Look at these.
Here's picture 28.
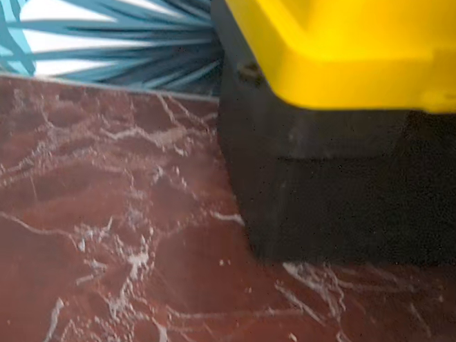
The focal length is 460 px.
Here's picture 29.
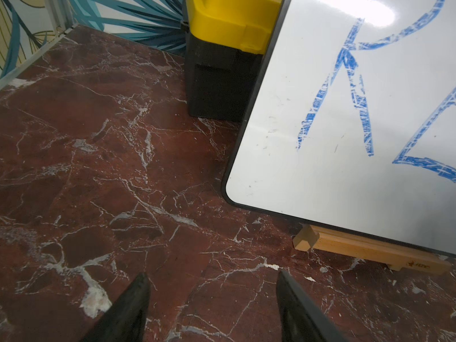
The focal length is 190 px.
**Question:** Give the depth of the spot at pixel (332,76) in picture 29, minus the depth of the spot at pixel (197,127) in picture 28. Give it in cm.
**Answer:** -27.0

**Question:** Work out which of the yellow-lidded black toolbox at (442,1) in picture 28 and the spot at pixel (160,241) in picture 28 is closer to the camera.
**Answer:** yellow-lidded black toolbox at (442,1) in picture 28

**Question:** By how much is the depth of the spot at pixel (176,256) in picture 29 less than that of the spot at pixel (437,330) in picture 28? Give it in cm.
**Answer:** 10.7

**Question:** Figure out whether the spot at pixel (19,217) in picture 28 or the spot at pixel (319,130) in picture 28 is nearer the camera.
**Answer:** spot at pixel (319,130) in picture 28

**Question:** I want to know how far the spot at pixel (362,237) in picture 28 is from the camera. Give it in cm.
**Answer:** 32.5

